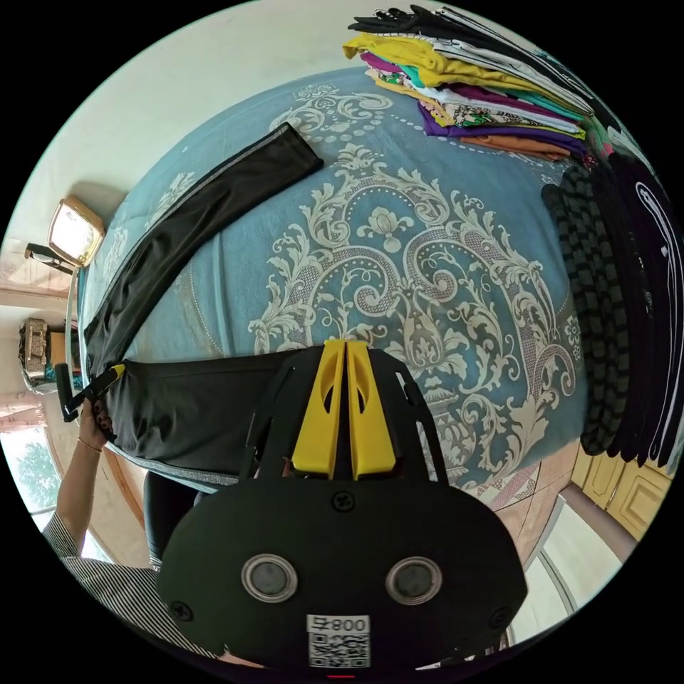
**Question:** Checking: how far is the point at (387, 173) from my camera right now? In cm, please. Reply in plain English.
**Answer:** 22.1 cm from the camera.

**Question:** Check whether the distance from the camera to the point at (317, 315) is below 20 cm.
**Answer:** no

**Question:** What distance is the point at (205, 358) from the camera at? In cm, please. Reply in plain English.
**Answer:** Estimated at 27.6 cm.

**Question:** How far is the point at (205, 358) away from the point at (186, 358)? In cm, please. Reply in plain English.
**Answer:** Around 5.5 cm.

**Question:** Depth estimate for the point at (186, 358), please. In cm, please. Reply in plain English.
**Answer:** Somewhere near 28.6 cm.

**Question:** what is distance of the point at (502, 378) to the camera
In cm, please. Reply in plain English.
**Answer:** Somewhere near 19.4 cm.

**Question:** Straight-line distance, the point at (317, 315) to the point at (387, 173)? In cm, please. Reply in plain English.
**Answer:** They're about 23.5 cm apart.

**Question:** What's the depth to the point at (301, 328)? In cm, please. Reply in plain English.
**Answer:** Roughly 24.4 cm from the viewpoint.

